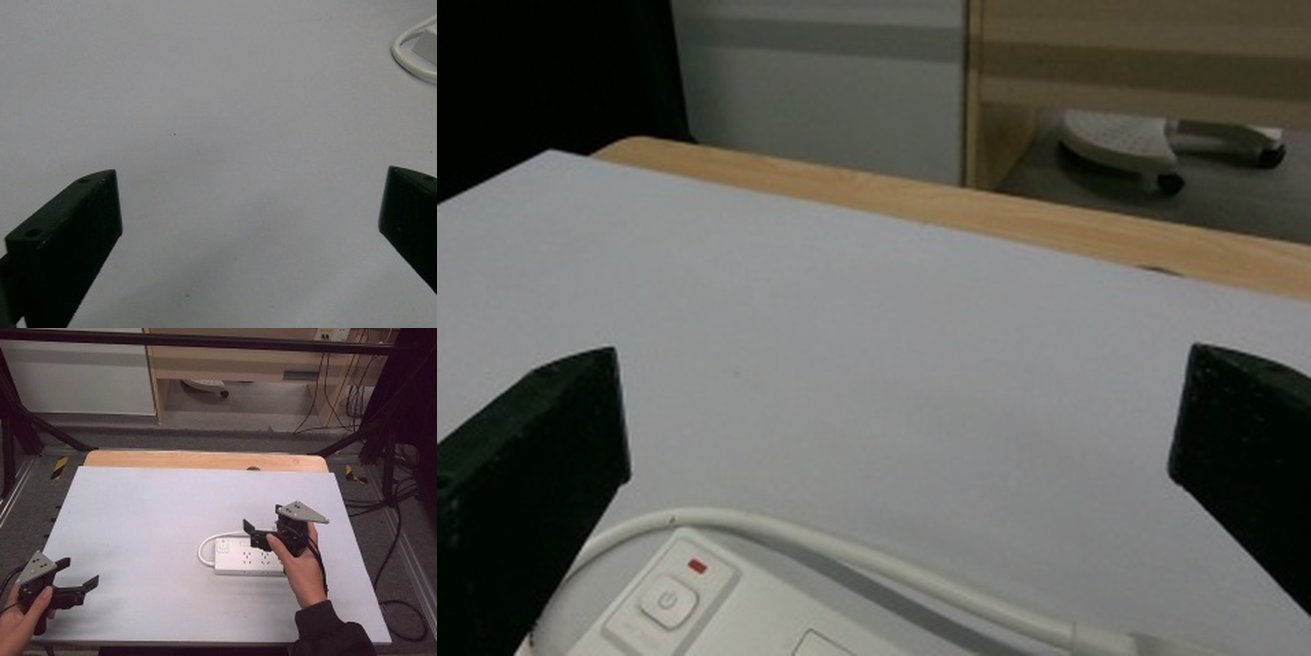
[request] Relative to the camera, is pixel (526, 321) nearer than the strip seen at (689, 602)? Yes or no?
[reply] No.
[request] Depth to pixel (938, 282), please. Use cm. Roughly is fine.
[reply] 36 centimeters.
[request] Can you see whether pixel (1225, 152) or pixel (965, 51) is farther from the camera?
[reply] Pixel (1225, 152).
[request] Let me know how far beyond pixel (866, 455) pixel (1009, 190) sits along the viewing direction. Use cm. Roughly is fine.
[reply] 143 centimeters.
